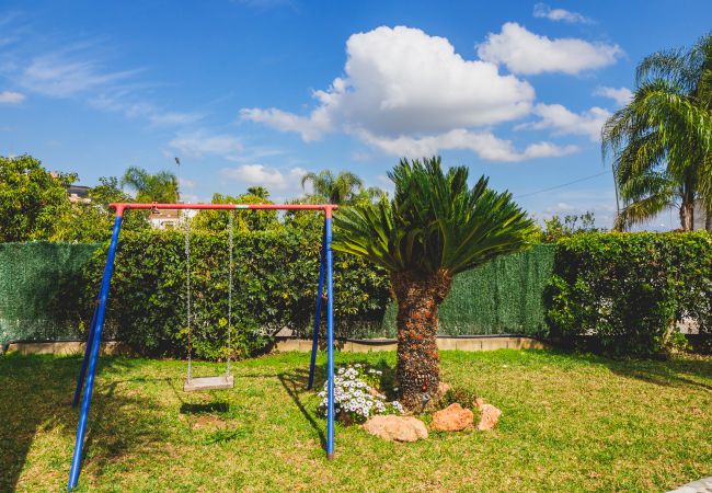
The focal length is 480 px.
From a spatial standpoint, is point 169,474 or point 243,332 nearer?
point 169,474

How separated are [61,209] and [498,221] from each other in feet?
45.2

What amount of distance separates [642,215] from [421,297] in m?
19.7

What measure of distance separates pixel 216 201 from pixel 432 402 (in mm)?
13990

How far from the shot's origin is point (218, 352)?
10172 mm

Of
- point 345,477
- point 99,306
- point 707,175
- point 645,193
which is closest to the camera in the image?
point 345,477

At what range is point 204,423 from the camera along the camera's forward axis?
21.7ft

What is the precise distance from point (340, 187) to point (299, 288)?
91.9ft

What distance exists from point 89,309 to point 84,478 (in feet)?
20.5

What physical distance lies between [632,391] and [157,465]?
731cm

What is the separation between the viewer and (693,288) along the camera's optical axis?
10.2 metres

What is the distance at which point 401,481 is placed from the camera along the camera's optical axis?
16.0 ft

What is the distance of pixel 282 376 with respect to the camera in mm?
9008

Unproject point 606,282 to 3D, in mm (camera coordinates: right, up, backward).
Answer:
(5523, -786, -10562)

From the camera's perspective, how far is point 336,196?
3838 cm

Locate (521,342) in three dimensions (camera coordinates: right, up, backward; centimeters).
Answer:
(403, -233, -1163)

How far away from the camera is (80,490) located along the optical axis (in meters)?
4.71

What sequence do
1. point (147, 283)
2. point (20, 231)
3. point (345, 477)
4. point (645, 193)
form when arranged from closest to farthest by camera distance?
1. point (345, 477)
2. point (147, 283)
3. point (20, 231)
4. point (645, 193)

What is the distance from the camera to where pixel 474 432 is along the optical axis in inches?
244

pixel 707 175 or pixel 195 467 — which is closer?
pixel 195 467

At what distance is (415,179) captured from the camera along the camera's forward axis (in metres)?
6.45

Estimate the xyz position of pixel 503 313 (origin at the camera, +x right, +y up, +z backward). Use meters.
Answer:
(3.60, -1.64, -11.69)

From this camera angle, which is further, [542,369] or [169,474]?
[542,369]
